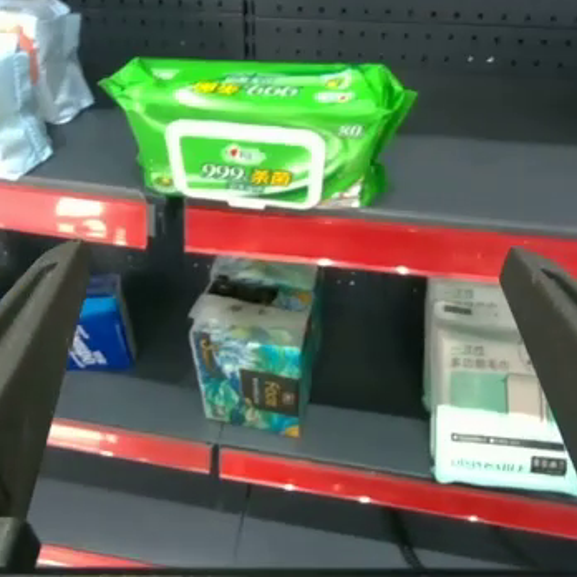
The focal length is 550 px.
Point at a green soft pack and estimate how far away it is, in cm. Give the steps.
Position in the image: (264, 135)
Opposite edges: (255, 206), (259, 62)
Size in the image = √((259 − 255)² + (206 − 62)²) = 144 px
True size ≈ 10.7 cm
Distance from the camera = focal length × true size / size in the image = 550 × 10.7 / 144 = 40.9 cm
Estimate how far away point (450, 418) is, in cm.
67.9
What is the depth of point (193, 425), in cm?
74.4
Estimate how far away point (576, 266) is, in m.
0.413
